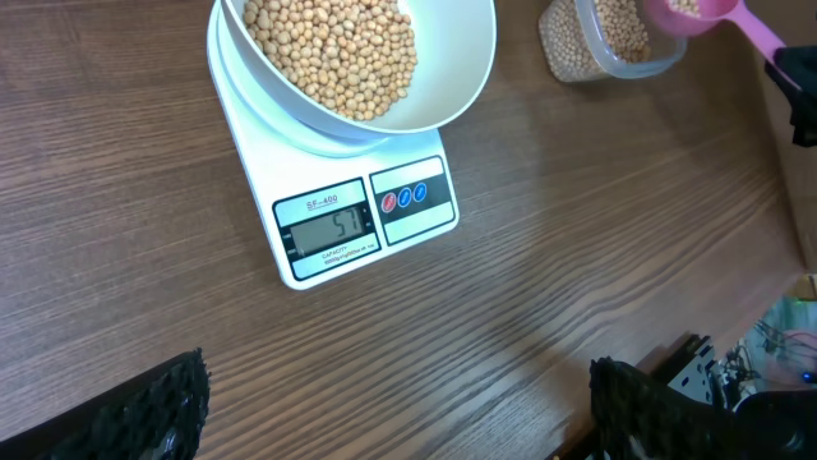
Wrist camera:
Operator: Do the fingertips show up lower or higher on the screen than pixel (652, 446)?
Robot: higher
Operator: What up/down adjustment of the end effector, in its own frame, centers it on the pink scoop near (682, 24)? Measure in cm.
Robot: up: 7.6 centimetres
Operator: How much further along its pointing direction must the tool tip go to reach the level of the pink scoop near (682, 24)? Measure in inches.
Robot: approx. 12.6 inches
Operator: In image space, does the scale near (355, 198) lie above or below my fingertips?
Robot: above
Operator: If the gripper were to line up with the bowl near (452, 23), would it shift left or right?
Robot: right
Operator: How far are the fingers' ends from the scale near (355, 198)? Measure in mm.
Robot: approx. 211 millimetres
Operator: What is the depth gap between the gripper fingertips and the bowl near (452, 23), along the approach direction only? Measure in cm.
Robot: approx. 25.1 centimetres
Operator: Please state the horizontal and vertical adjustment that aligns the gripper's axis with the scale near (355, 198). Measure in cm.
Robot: left: 3.8 centimetres, down: 3.7 centimetres
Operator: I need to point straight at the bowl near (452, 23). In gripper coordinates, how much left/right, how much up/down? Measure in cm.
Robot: right: 3.0 centimetres, up: 7.5 centimetres
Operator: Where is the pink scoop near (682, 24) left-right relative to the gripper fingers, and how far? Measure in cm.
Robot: right: 23.1 centimetres
